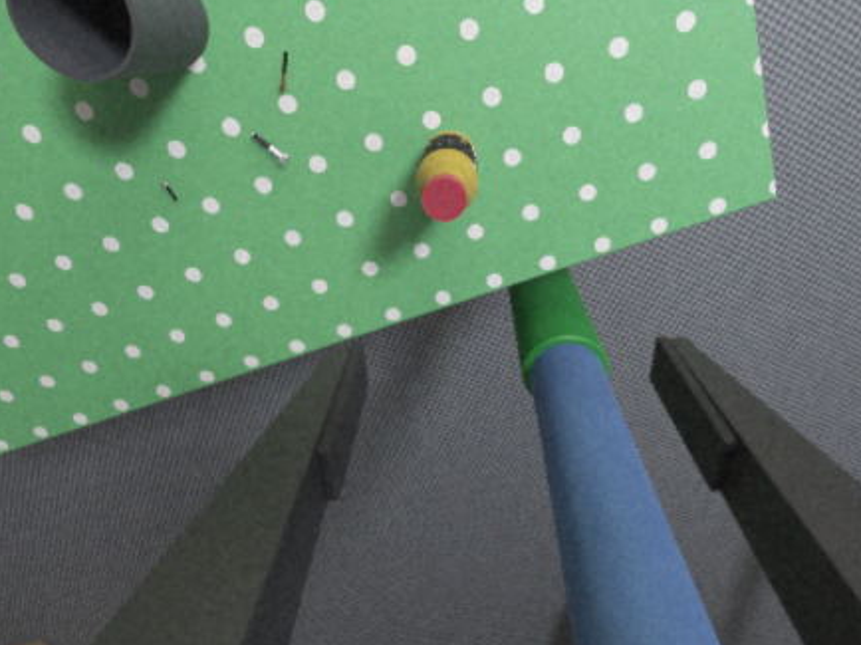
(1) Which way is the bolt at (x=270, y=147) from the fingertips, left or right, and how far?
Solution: Left 6.9 inches.
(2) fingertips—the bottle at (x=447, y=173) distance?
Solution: 9.5 inches.
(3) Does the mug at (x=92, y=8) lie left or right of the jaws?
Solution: Left.
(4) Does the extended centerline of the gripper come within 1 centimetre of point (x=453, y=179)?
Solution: No.
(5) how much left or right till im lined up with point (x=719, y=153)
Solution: Right 8.6 inches.
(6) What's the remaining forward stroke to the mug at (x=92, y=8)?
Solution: 13.2 inches.
